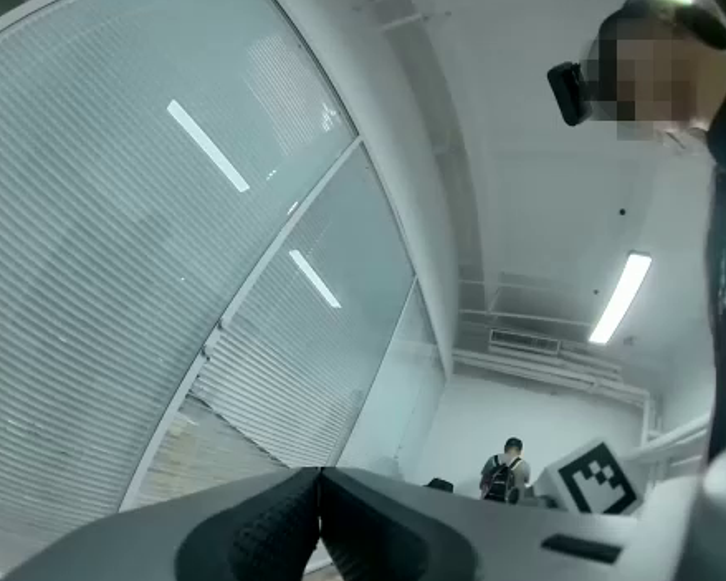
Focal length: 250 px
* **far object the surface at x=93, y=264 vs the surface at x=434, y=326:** the surface at x=434, y=326
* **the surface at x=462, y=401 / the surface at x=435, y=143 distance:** 363 cm
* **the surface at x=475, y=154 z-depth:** 233 cm
